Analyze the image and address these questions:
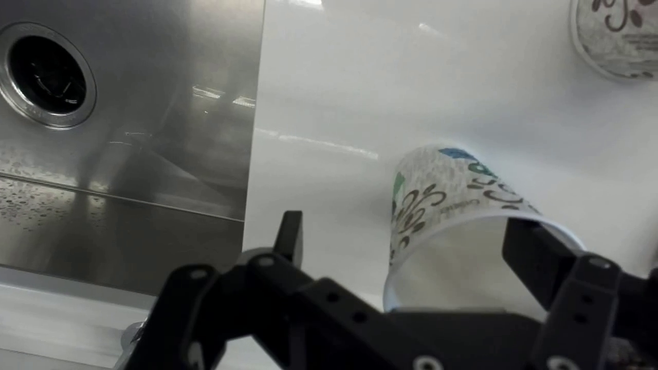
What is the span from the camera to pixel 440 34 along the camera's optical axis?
0.220 m

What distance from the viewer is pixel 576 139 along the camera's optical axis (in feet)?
0.799

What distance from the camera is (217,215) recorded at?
490 mm

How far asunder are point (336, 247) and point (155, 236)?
0.254m

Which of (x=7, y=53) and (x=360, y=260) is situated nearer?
(x=360, y=260)

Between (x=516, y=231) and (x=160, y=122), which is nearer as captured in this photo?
(x=516, y=231)

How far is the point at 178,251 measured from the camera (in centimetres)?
41.9

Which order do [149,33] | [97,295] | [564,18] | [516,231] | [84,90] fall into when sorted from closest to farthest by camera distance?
[516,231] < [564,18] < [97,295] < [149,33] < [84,90]

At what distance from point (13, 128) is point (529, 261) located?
572mm

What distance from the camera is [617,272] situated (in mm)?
112

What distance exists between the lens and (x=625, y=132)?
24.0 centimetres

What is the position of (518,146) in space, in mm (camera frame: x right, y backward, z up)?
(123, -248, 26)

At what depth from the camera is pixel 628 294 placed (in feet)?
0.362

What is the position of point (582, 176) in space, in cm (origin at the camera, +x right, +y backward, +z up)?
(17.0, -25.5, 0.7)

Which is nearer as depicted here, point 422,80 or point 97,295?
point 422,80

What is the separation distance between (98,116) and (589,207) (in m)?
0.502

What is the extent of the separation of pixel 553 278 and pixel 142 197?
0.482 m

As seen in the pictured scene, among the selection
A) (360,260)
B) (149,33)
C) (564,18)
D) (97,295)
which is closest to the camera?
(564,18)

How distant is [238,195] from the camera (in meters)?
0.478

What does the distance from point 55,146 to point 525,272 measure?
534 millimetres

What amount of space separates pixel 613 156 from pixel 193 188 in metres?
0.428

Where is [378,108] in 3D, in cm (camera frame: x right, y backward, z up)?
(3.0, -24.1, 5.0)

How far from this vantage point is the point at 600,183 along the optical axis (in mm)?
257
